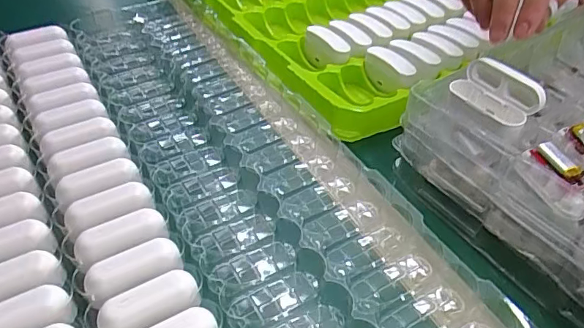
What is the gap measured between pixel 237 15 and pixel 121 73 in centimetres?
15.5

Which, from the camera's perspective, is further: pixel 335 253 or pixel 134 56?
pixel 134 56

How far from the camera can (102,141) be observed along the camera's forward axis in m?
0.408

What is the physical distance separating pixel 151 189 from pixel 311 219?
0.126 m

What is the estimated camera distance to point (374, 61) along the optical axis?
0.517 metres

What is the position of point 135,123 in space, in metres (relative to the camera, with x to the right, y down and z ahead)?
(-0.147, -0.038, 0.456)

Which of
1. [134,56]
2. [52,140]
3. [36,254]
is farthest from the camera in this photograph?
[134,56]

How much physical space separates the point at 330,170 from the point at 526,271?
0.170 metres

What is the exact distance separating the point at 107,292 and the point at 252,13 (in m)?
0.394

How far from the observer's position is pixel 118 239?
34.1cm

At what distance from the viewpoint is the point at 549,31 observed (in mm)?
452

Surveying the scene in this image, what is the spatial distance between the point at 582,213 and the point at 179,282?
0.876 feet

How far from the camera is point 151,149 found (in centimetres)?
43.2

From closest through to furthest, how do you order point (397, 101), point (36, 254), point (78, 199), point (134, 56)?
point (36, 254) → point (78, 199) → point (397, 101) → point (134, 56)

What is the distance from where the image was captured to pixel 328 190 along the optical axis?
40.1cm

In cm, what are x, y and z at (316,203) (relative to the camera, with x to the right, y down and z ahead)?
(2.0, 3.2, 39.0)

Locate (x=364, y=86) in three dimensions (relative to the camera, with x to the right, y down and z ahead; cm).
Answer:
(7.9, -8.4, 52.8)

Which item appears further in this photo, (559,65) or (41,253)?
(559,65)

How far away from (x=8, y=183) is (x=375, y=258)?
285 mm

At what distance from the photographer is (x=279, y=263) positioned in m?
0.357

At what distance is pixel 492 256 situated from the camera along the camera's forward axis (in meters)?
0.373

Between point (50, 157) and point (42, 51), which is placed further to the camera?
point (42, 51)

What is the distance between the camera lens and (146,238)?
1.119ft
